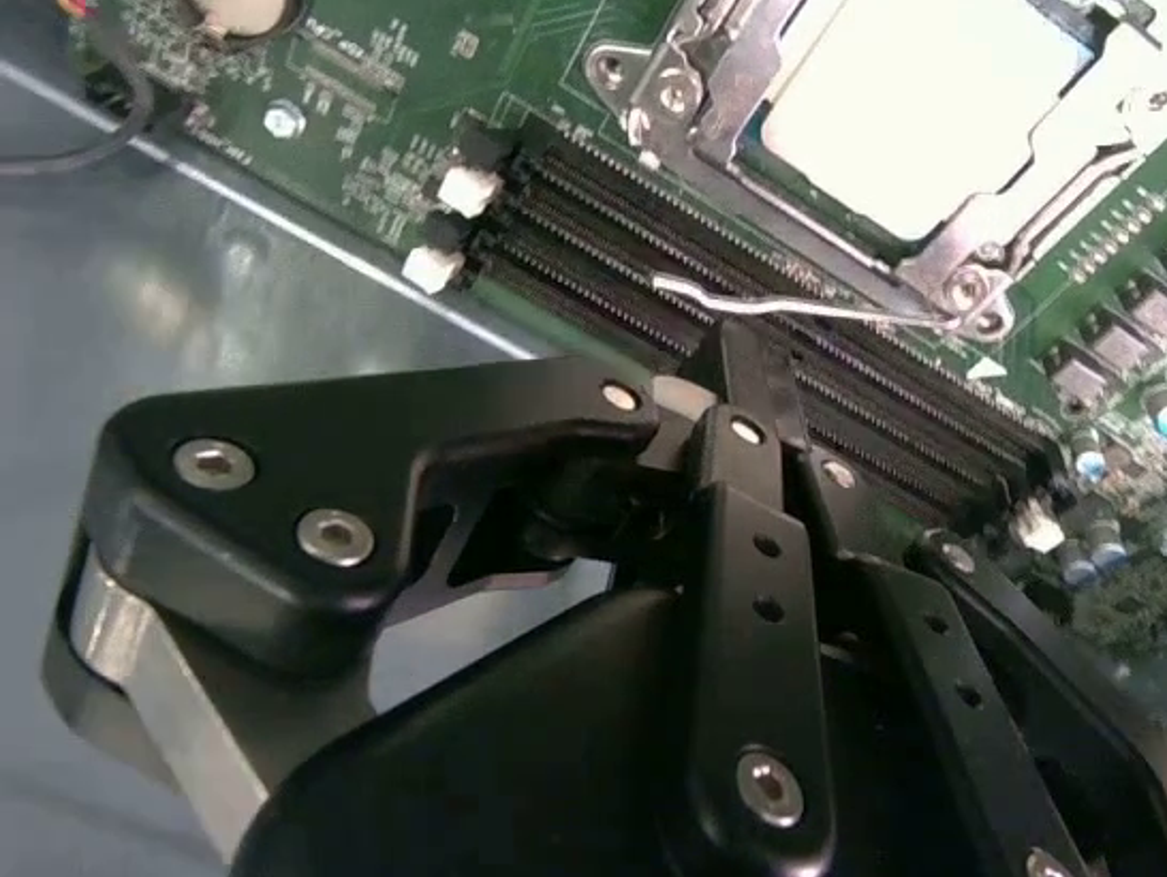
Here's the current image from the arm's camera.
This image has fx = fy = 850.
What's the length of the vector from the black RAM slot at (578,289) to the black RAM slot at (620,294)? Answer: Approx. 1.0 cm.
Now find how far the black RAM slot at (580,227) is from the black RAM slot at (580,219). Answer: Approx. 0.2 cm.
